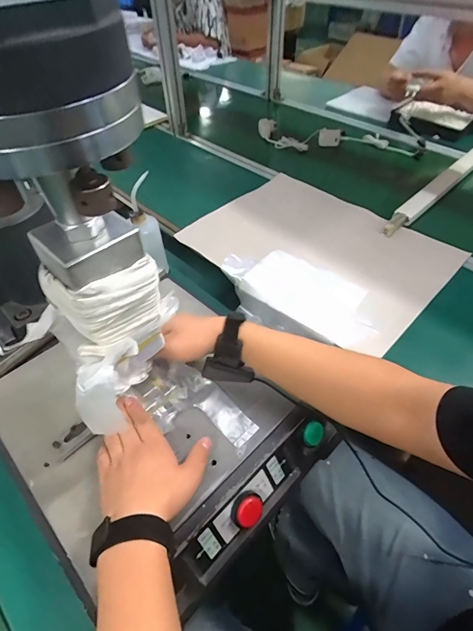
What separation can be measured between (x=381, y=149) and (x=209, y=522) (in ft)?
3.521

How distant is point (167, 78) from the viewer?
1.069 metres

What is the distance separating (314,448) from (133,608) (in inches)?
12.28

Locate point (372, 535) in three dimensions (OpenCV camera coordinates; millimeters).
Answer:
(214, 346, 571)

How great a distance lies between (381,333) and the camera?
597 mm

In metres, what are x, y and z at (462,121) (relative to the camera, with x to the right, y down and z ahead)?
(0.669, -0.573, 1.075)

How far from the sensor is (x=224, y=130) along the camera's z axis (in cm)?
123.4

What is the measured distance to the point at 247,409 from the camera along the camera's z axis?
51.4 cm

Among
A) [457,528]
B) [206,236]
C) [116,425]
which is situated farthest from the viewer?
[206,236]

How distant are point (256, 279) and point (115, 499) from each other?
1.440 feet

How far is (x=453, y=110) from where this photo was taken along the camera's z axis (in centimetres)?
105.6

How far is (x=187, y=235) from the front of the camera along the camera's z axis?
826 mm

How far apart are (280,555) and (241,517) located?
0.612m

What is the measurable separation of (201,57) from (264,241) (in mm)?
1530

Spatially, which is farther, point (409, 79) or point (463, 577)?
point (409, 79)

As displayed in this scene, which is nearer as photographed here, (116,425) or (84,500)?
(116,425)

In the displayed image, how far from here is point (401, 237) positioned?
0.750 meters

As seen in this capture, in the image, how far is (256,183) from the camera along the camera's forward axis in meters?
1.018

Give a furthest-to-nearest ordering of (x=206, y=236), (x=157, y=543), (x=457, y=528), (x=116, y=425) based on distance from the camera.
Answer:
1. (x=206, y=236)
2. (x=457, y=528)
3. (x=116, y=425)
4. (x=157, y=543)

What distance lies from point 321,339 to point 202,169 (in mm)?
755

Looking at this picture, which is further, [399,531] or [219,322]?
[399,531]

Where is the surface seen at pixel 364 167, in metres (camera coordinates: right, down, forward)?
(0.406, -0.467, 1.151)

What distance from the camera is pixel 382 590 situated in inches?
20.91
